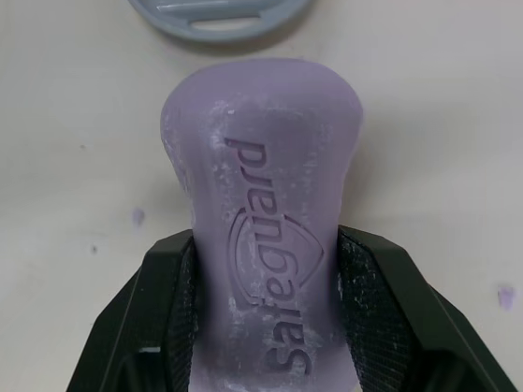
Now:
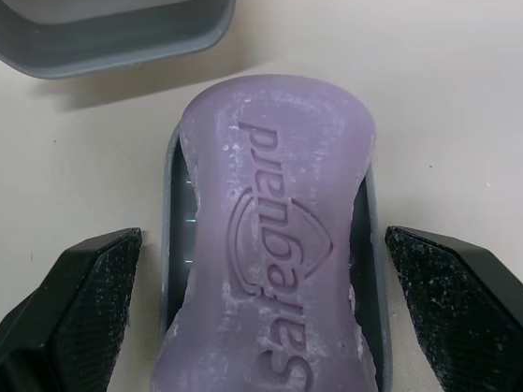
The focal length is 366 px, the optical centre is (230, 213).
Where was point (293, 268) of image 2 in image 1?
moved
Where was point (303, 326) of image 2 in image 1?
moved
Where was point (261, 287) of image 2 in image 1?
moved
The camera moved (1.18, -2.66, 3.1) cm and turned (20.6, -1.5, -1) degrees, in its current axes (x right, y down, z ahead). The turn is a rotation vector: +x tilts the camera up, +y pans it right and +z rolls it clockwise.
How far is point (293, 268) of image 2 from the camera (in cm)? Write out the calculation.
Same point in image 1: it moved, so can't triangulate
Depth ≈ 7.4 cm
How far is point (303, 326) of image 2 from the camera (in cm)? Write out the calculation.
Same point in image 1: it moved, so can't triangulate
Depth ≈ 7.2 cm
